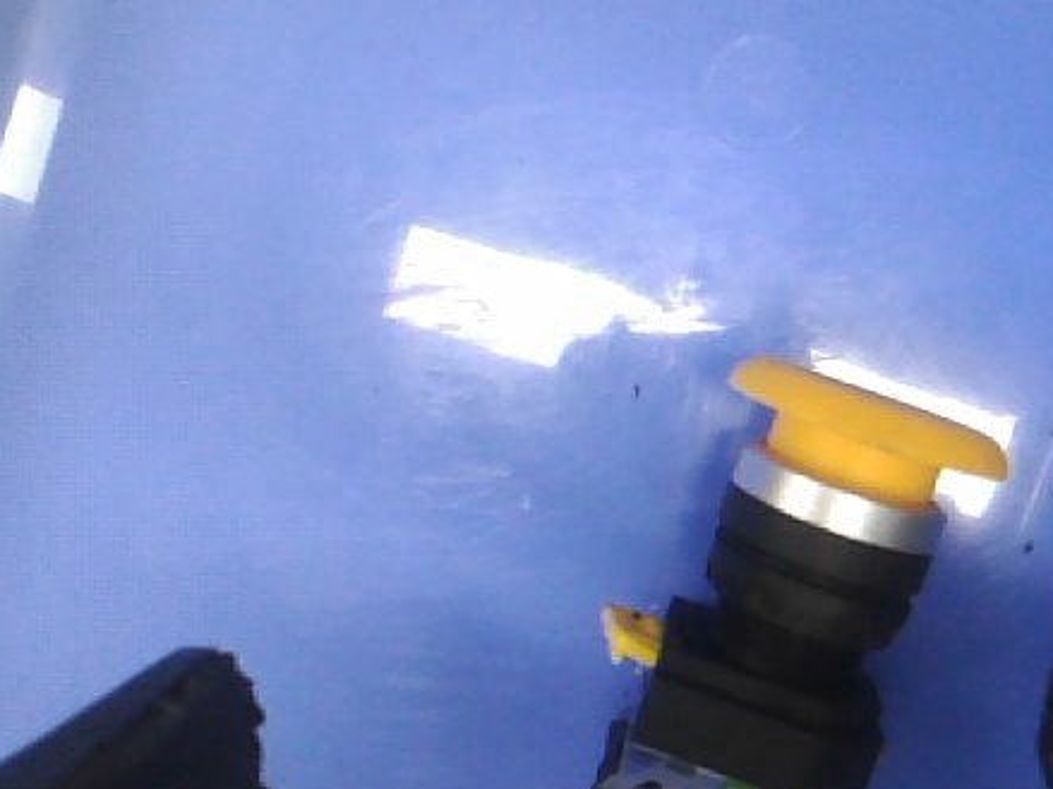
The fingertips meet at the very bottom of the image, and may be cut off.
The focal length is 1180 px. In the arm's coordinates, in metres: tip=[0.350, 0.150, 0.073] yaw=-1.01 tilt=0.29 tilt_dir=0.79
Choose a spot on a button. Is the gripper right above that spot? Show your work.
Button: pixel (783, 665)
Spot straight below the gripper: (663, 663)
Error right in the image ≈ 0.017 m
Error up in the image ≈ 0.000 m
Image right, in the arm's axes = (cos(yaw), sin(yaw)) = (cos(-1.01), sin(-1.01)) = (0.532, -0.847)
Image up, in the arm's axes = (-sin(yaw), cos(yaw)) = (0.847, 0.532)
Move = error right * image right + error up * image up = 0.017 * (0.532, -0.847) + 0.000 * (0.847, 0.532) = (0.009, -0.014) m
Target = tip + move = (0.350, 0.150) + (0.009, -0.014) = (0.359, 0.136) m
Distance to move = sqrt(0.009^2 + (-0.014)^2) = 0.017 m
Lined up (within 0.02 m)? 0.017 < 0.02, so yes
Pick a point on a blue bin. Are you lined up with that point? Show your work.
Blue bin: pixel (315, 502)
Spot straight below the gripper: (663, 663)
Error right in the image ≈ -0.056 m
Error up in the image ≈ 0.018 m
Image right, in the arm's axes = (cos(yaw), sin(yaw)) = (cos(-1.01), sin(-1.01)) = (0.532, -0.847)
Image up, in the arm's axes = (-sin(yaw), cos(yaw)) = (0.847, 0.532)
Move = error right * image right + error up * image up = -0.056 * (0.532, -0.847) + 0.018 * (0.847, 0.532) = (-0.015, 0.057) m
Target = tip + move = (0.350, 0.150) + (-0.015, 0.057) = (0.335, 0.207) m
Distance to move = sqrt((-0.015)^2 + 0.057^2) = 0.059 m
Lined up (within 0.02 m)? 0.059 >= 0.02, so no
